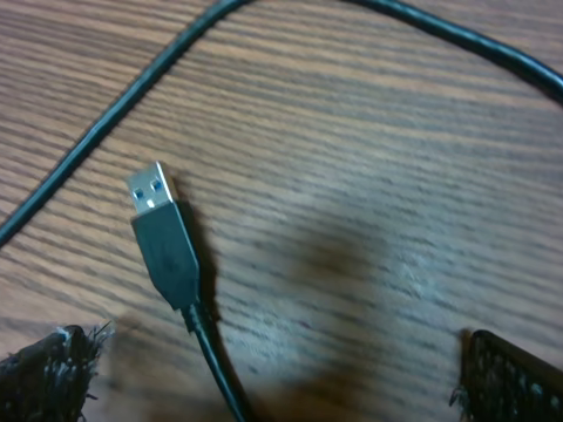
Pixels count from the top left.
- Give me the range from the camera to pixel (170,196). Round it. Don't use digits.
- Eleven centimetres.
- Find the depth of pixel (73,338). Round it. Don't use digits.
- Eight centimetres.
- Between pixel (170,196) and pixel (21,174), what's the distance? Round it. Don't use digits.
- Six centimetres.
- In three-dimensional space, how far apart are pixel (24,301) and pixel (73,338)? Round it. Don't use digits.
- Five centimetres.
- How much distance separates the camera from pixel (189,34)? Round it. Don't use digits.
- Thirteen centimetres.
